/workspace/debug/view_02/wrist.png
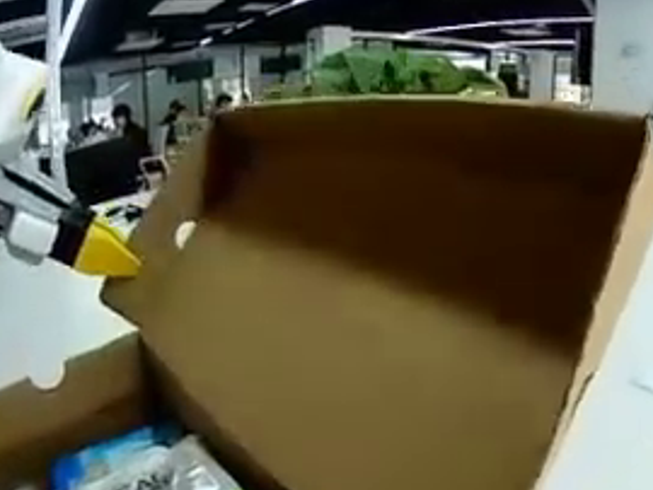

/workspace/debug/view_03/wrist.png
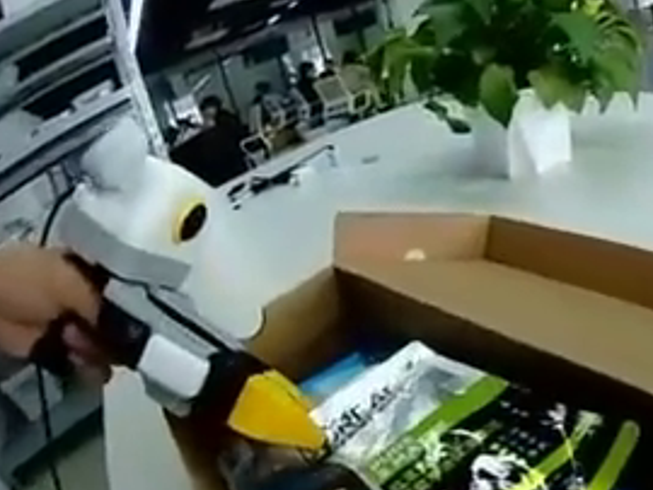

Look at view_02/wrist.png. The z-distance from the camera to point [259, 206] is 30.0 centimeters.
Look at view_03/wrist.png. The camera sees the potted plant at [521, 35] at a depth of 55.8 centimeters.
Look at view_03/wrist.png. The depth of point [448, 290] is 30.3 centimeters.
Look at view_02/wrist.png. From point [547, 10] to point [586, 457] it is 604.1 centimeters.
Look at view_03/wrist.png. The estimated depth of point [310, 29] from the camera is 619.6 centimeters.
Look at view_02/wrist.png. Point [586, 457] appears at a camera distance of 27.9 centimeters.
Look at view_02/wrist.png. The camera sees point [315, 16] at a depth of 638.7 centimeters.
